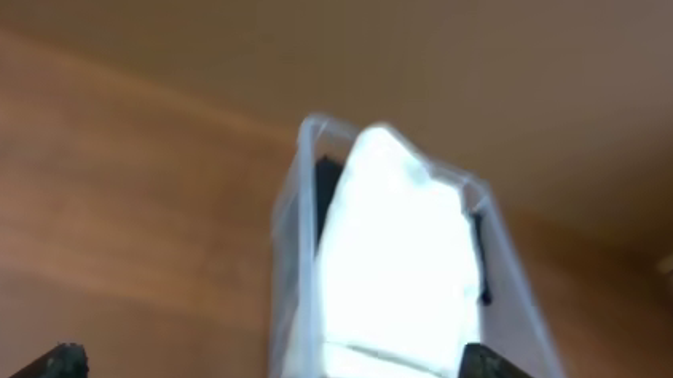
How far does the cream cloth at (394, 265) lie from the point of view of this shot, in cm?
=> 51.5 centimeters
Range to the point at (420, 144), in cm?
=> 88.1 centimeters
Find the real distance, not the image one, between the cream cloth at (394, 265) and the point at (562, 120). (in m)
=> 0.497 meters
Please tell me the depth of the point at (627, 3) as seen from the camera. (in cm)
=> 73.7 centimeters
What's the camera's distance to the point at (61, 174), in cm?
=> 55.4 centimeters
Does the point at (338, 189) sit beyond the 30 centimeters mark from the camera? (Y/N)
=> Y
